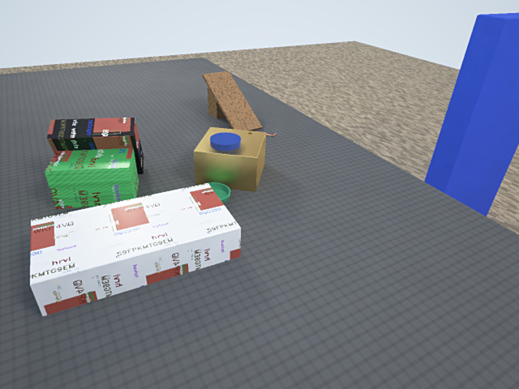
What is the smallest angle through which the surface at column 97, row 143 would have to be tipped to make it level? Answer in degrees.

66°

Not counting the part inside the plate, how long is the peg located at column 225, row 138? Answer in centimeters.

1 centimetre

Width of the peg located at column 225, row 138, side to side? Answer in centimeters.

5 centimetres

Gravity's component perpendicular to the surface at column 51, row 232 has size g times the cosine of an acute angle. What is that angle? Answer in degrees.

0°

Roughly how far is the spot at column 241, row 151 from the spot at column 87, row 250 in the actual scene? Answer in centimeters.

27 centimetres

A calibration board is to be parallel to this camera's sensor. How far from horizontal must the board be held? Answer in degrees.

58°

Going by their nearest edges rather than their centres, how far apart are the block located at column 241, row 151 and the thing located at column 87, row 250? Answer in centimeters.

6 centimetres

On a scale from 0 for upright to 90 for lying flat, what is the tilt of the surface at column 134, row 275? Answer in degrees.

0°

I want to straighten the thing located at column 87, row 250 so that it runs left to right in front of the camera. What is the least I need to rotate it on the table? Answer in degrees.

27°

